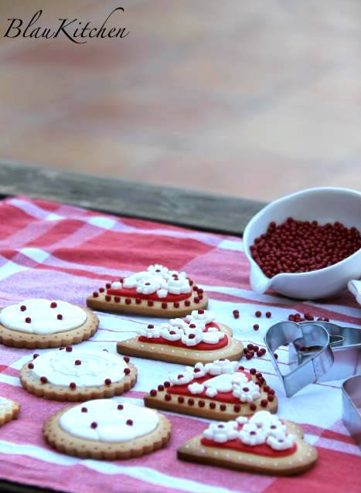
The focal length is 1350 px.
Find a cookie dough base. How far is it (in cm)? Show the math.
Location: (253, 460)
Opposite edges: (177, 453), (316, 458)
Span in the image = sqrt((316 - 177)^2 + (458 - 453)^2) = 139 px
Actual span: about 7.1 cm
Depth = focal length * actual span / span in the image = 1350 * 7.1 / 139 = 69.0 cm
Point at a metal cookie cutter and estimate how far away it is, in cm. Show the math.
Location: (301, 352)
Opposite edges: (291, 321), (310, 382)
Span in the image = sqrt((310 - 291)^2 + (382 - 321)^2) = 64 px
Actual span: about 3.8 cm
Depth = focal length * actual span / span in the image = 1350 * 3.8 / 64 = 80.2 cm
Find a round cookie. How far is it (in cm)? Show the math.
Location: (107, 430)
Opposite edges: (42, 431), (169, 431)
Span in the image = 169 - 42 = 127 px
Actual span: about 6.6 cm
Depth = focal length * actual span / span in the image = 1350 * 6.6 / 127 = 70.2 cm
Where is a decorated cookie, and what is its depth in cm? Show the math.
Location: (252, 445)
Opposite edges: (182, 445), (315, 450)
Span in the image = sqrt((315 - 182)^2 + (450 - 445)^2) = 133 px
Actual span: about 6.8 cm
Depth = focal length * actual span / span in the image = 1350 * 6.8 / 133 = 69.0 cm
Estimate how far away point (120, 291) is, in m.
0.875
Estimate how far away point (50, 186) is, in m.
1.145
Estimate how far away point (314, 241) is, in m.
0.925
